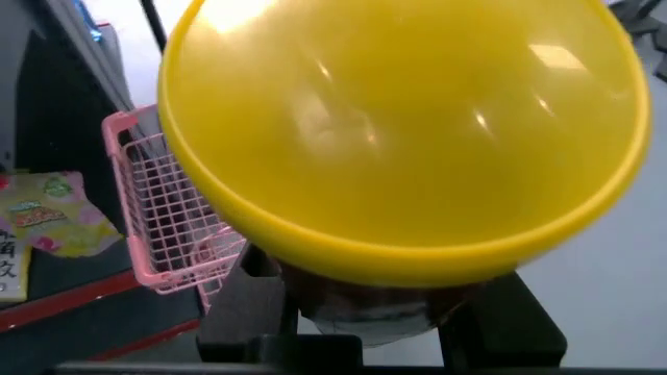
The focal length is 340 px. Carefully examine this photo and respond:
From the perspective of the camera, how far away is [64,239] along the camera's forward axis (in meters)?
0.614

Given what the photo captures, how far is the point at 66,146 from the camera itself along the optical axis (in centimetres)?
72.4

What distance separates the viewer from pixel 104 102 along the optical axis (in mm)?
674

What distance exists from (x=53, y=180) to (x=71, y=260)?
0.658 ft

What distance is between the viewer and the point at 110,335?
0.954 meters

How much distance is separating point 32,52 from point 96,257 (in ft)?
1.198

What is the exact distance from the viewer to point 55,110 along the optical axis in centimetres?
65.3

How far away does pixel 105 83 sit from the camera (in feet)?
2.204

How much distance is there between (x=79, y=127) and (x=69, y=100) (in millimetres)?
71

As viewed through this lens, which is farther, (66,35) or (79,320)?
(79,320)

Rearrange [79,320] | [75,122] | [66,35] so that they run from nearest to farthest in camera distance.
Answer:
[66,35]
[75,122]
[79,320]

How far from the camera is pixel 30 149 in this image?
0.700 meters

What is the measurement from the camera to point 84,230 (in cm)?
61.6

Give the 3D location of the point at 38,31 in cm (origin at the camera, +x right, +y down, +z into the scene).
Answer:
(-39.5, -20.8, 48.3)

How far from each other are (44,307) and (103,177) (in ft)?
0.870

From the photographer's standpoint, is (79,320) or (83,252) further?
(79,320)

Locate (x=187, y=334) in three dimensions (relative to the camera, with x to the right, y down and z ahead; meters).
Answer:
(-0.429, 0.455, 1.060)

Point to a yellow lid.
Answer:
(397, 124)
